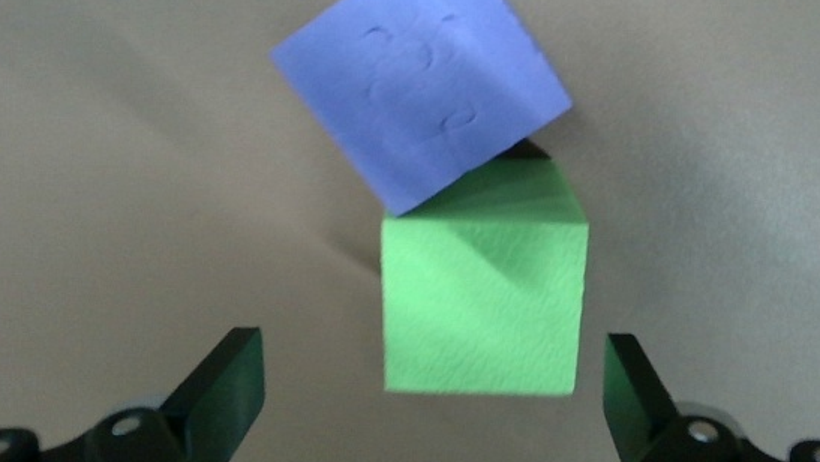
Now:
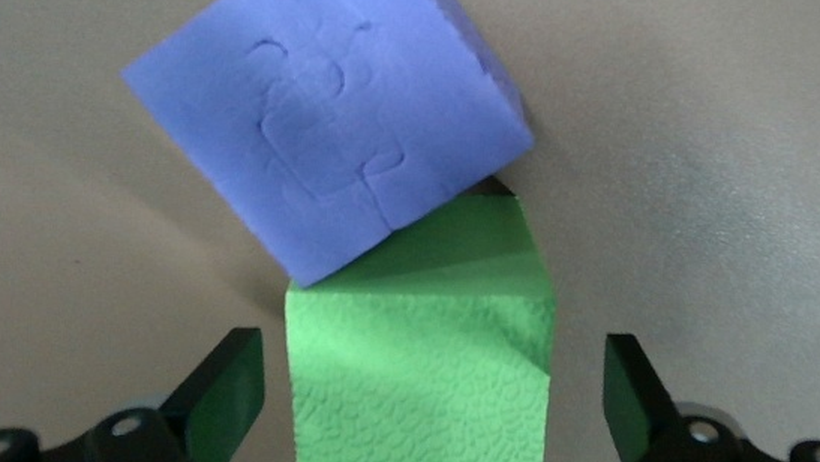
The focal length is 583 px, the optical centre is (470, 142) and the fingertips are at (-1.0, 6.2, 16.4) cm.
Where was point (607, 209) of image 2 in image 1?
[628, 170]
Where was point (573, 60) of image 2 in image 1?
[600, 47]
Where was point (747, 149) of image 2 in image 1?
[745, 120]
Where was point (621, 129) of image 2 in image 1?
[640, 104]
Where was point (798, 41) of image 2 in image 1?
[787, 30]
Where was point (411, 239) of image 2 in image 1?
[472, 187]
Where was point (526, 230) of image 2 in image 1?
[564, 182]
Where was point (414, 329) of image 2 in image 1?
[479, 249]
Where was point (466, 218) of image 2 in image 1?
[514, 173]
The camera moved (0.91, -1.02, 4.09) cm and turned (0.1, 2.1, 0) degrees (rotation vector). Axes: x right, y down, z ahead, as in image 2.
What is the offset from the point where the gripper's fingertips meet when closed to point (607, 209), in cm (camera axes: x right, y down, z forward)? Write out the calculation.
In image 1: (628, 170)
Lens distortion: small
With the camera's turn undone = (628, 170) rotated by (-0.1, -2.1, 0) degrees = (605, 171)
Parallax in y = 171 - 209 = -38 px
Pixels from centre = 171 - 142 = 29 px
Depth = (focal length × move down - pixels from centre × move ahead) / parallax = (583 × (-1.02) - 29 × 4.09) / (-38) = (-594.66 - 118.61) / (-38) = -713.27 / (-38) = 18.8 cm
Right of the camera = (x - centre x) × depth / focal length = (607 - 470) × 18.8 / 583 = 4.4 cm
Down from the camera = (y - centre y) × depth / focal length = (209 - 142) × 18.8 / 583 = 2.2 cm
From the fingertips = (right, down, depth) - fingertips = (4.4, 2.2, 18.8) - (-1.0, 6.2, 16.4) = (5.4, -4.0, 2.4) cm
Between the fingers? no
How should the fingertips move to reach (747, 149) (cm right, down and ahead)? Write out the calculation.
In image 1: (745, 120)
Lens distortion: small
With the camera's turn undone = (745, 120) rotated by (-0.1, -2.1, 0) degrees = (719, 121)
Parallax in x = 719 - 747 = -28 px
Pixels from centre = 719 - 470 = 249 px
Depth = (focal length × move right - pixels from centre × move ahead) / parallax = (583 × 0.91 - 249 × 4.09) / (-28) = (530.53 - 1018.41) / (-28) = -487.88 / (-28) = 17.4 cm
Right of the camera = (x - centre x) × depth / focal length = (747 - 470) × 17.4 / 583 = 8.3 cm
Down from the camera = (y - centre y) × depth / focal length = (149 - 142) × 17.4 / 583 = 0.2 cm
From the fingertips = (right, down, depth) - fingertips = (8.3, 0.2, 17.4) - (-1.0, 6.2, 16.4) = (9.3, -6.0, 1.0) cm
Between the fingers? no
